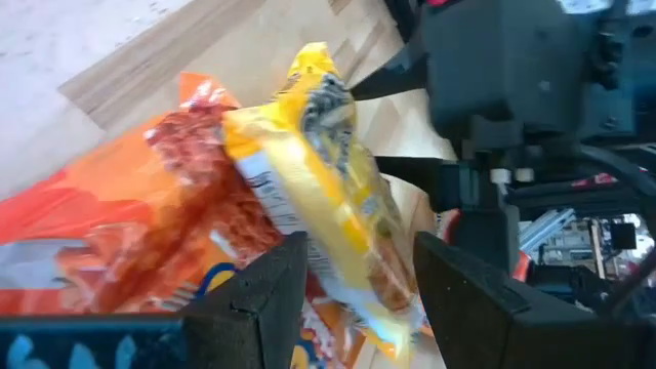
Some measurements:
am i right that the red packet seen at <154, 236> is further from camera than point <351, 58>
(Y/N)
N

